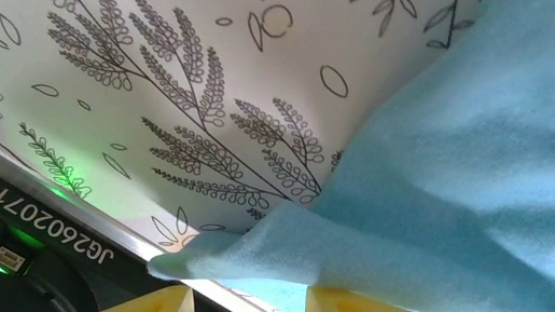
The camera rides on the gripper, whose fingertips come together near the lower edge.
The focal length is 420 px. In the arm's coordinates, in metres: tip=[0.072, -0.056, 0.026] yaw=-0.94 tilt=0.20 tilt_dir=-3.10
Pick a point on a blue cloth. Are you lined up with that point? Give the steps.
Blue cloth: at (447, 214)
Where the gripper would land: (251, 285)
Offset right in the picture ≈ 0.040 m
Offset up in the picture ≈ 0.021 m
Picture right, in the arm's axes = (cos(yaw), sin(yaw)) = (cos(-0.94), sin(-0.94)) = (0.590, -0.808)
Picture up, in the arm's axes = (-sin(yaw), cos(yaw)) = (0.808, 0.590)
Move = offset right * picture right + offset up * picture up = 0.040 * (0.590, -0.808) + 0.021 * (0.808, 0.590) = (0.041, -0.020) m
Goal = tip + move = (0.072, -0.056) + (0.041, -0.020) = (0.113, -0.076) m
Distance to move = sqrt(0.041^2 + (-0.020)^2) = 0.046 m
Lined up (within 0.02 m)? 0.046 >= 0.02, so no
